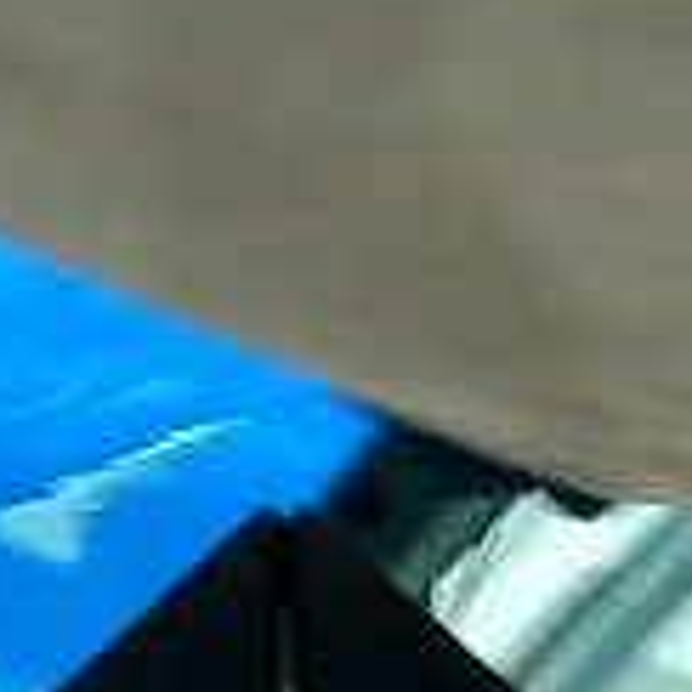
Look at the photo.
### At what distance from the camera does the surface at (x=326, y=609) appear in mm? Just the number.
161

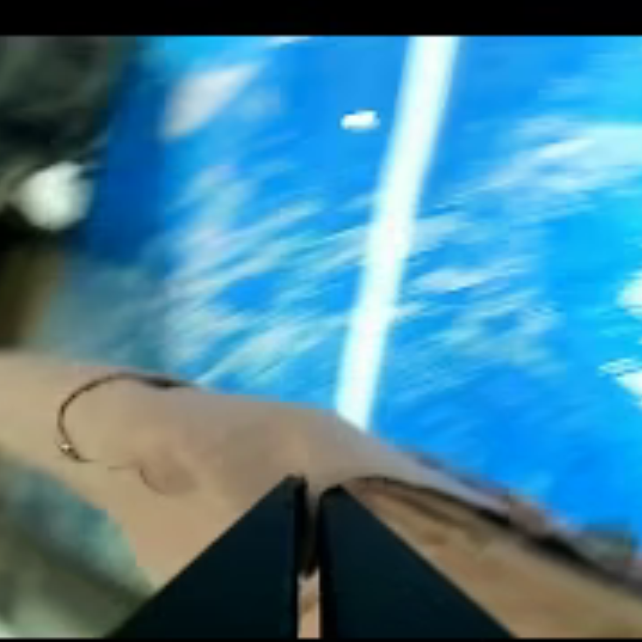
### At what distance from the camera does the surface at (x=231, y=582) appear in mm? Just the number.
136

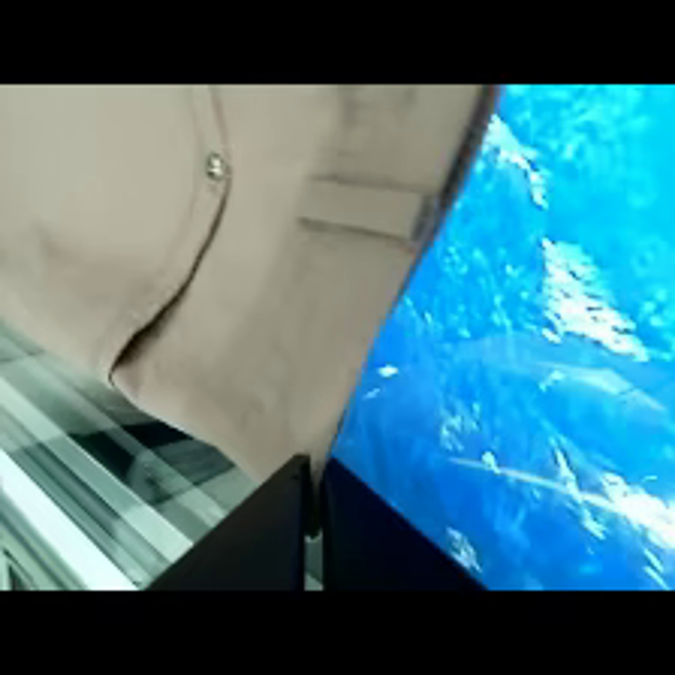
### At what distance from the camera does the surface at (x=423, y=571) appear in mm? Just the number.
132

